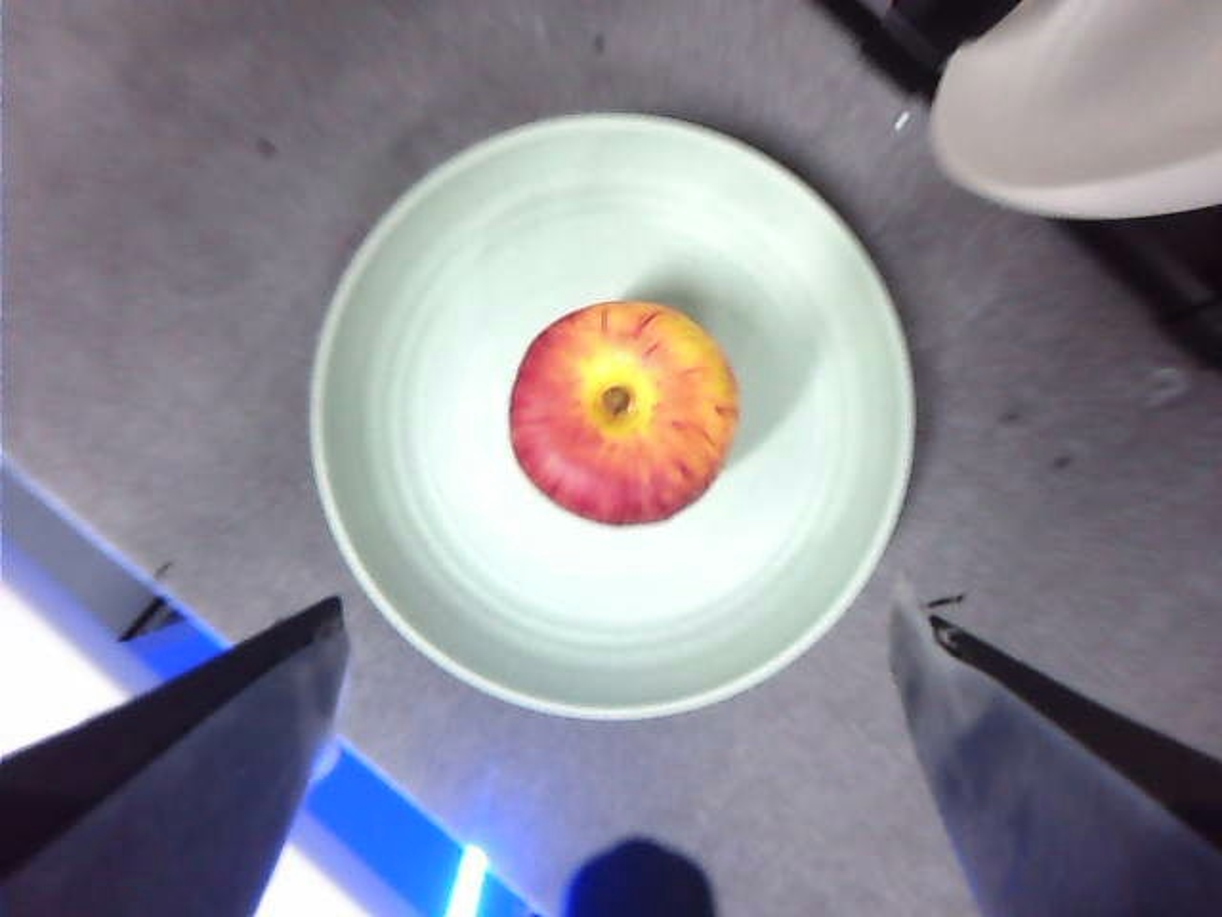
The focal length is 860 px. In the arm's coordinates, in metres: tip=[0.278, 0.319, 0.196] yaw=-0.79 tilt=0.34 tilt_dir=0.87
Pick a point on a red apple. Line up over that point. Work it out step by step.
Red apple: at (625, 411)
Where the gripper would land: (634, 531)
Error right in the picture ~ -0.003 m
Error up in the picture ~ 0.034 m
Picture right, in the arm's axes = (cos(yaw), sin(yaw)) = (cos(-0.79), sin(-0.79)) = (0.704, -0.710)
Picture up, in the arm's axes = (-sin(yaw), cos(yaw)) = (0.710, 0.704)
Move = error right * picture right + error up * picture up = -0.003 * (0.704, -0.710) + 0.034 * (0.710, 0.704) = (0.022, 0.026) m
Target = tip + move = (0.278, 0.319) + (0.022, 0.026) = (0.300, 0.345) m
Distance to move = sqrt(0.022**2 + 0.026**2) = 0.034 m
Lined up before moving (within 0.02 m)? 0.034 >= 0.02, so no
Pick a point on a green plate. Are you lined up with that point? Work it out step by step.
Green plate: at (802, 518)
Where the gripper would land: (634, 531)
Error right in the picture ~ 0.059 m
Error up in the picture ~ -0.002 m
Picture right, in the arm's axes = (cos(yaw), sin(yaw)) = (cos(-0.79), sin(-0.79)) = (0.704, -0.710)
Picture up, in the arm's axes = (-sin(yaw), cos(yaw)) = (0.710, 0.704)
Move = error right * picture right + error up * picture up = 0.059 * (0.704, -0.710) + (-0.002) * (0.710, 0.704) = (0.040, -0.043) m
Target = tip + move = (0.278, 0.319) + (0.040, -0.043) = (0.318, 0.276) m
Distance to move = sqrt(0.040**2 + (-0.043)**2) = 0.059 m
Lined up (within 0.02 m)? 0.059 >= 0.02, so no
